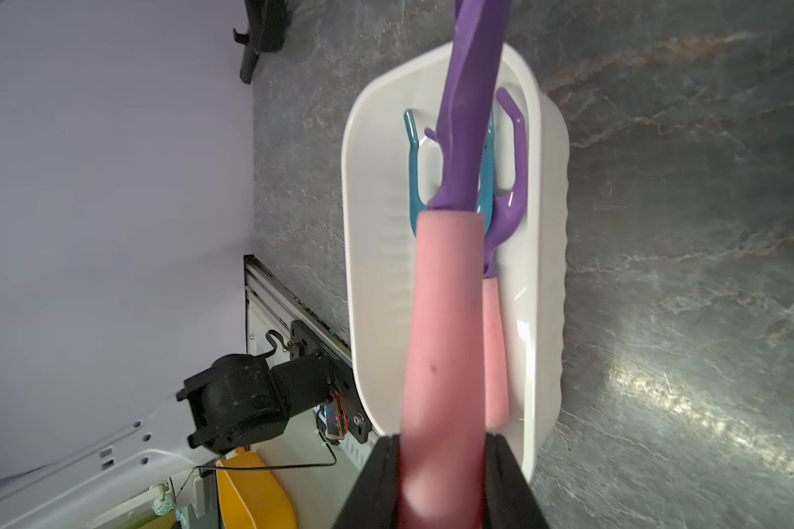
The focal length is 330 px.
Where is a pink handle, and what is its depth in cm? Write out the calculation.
Position in the image: (445, 389)
Edges: (403, 391), (484, 393)
Size in pixels = √((484 − 403)² + (393 − 391)²) = 81 px
Physical size ≈ 1.8 cm
Depth = focal length × physical size ÷ size in pixels = 330 × 1.8 ÷ 81 = 7.3 cm
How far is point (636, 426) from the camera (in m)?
0.194
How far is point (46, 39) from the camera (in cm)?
38.5
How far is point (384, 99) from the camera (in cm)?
23.2
